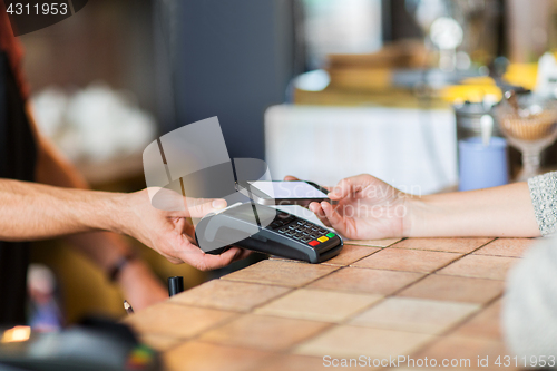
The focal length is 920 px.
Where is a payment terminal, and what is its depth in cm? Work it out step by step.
Position in the image: (266, 233)
Edges: (197, 224), (342, 244)
Apparent size = √((342 − 197)² + (244 − 224)²) = 146 px
Real size ≈ 16.0 cm
Distance from the camera = focal length × real size / apparent size = 920 × 16.0 / 146 = 100.8 cm
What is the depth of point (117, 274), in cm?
137.9
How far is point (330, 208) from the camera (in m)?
1.061
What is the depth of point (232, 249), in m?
1.023
